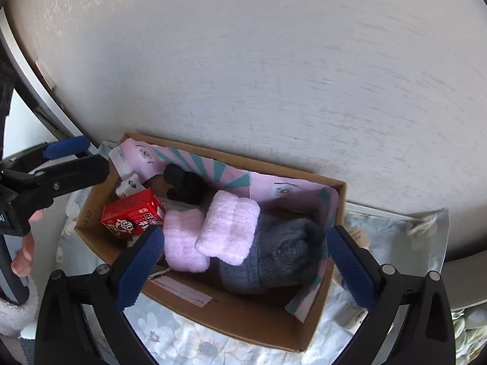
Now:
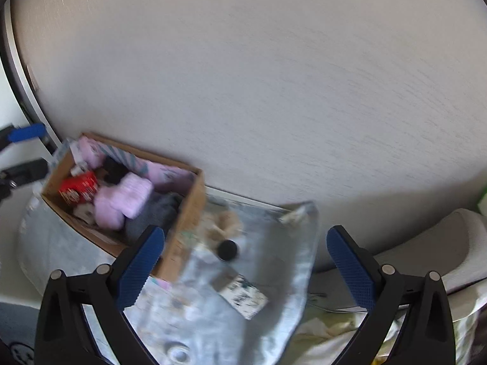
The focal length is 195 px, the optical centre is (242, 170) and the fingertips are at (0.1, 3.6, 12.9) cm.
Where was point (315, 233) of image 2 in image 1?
[444, 245]
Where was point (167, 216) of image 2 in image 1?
[299, 258]
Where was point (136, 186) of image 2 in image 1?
[238, 215]
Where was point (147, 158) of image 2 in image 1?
[249, 168]
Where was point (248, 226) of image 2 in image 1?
[373, 241]
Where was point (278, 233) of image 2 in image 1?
[401, 246]
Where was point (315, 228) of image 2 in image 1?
[445, 239]
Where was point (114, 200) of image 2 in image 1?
[207, 244]
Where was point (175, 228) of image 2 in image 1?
[323, 277]
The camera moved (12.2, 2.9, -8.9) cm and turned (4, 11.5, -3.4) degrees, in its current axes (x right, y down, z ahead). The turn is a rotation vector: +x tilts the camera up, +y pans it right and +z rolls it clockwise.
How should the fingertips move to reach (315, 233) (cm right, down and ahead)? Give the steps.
In image 1: (444, 245)
Lens distortion: too large to triangulate
Depth ≈ 27.2 cm
Right of the camera ≈ 11.1 cm
Down from the camera ≈ 9.7 cm
From the fingertips = (right, down, depth) - fingertips = (11.1, 9.7, 27.2) - (0.1, 3.6, 12.9) = (11.0, 6.1, 14.3) cm
Between the fingers? no
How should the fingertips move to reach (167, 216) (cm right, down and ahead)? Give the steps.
In image 1: (299, 258)
Lens distortion: too large to triangulate
Depth ≈ 26.1 cm
Right of the camera ≈ -11.0 cm
Down from the camera ≈ 6.8 cm
From the fingertips = (right, down, depth) - fingertips = (-11.0, 6.8, 26.1) - (0.1, 3.6, 12.9) = (-11.1, 3.2, 13.2) cm
Between the fingers? no
